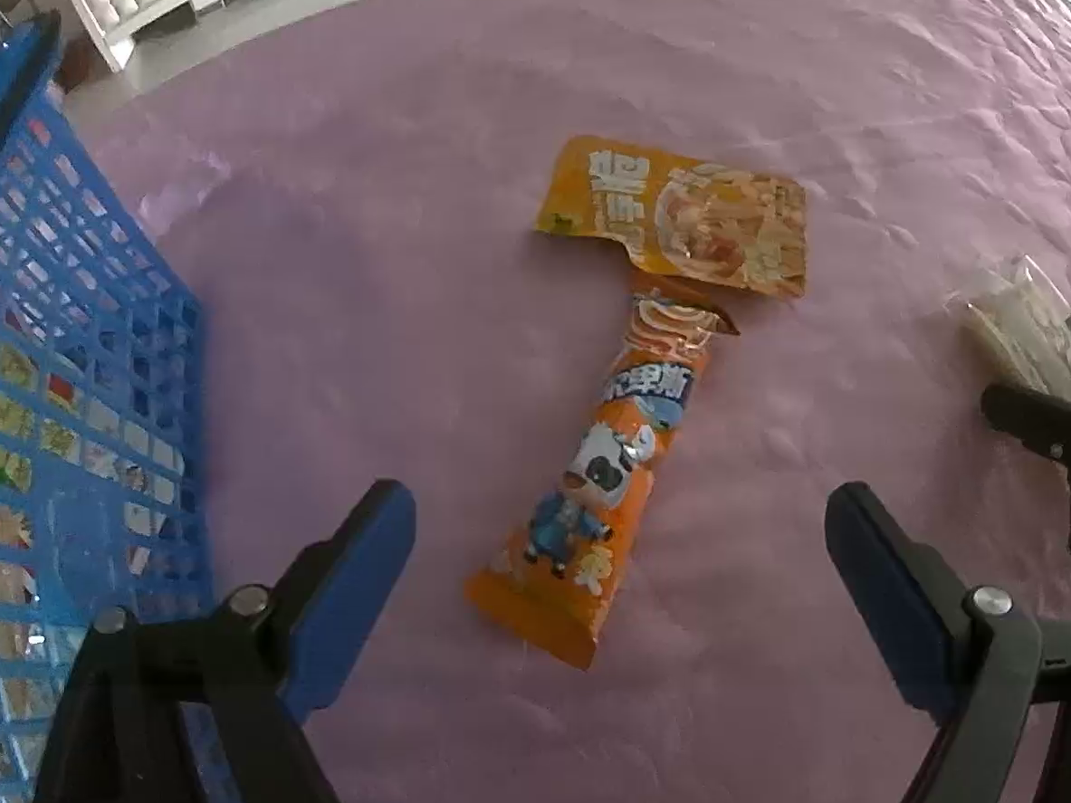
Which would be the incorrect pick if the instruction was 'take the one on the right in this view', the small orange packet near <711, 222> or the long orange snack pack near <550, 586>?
the long orange snack pack
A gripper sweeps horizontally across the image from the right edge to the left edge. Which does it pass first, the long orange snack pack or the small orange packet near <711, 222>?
the small orange packet
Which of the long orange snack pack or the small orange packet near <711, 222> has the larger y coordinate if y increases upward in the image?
the small orange packet
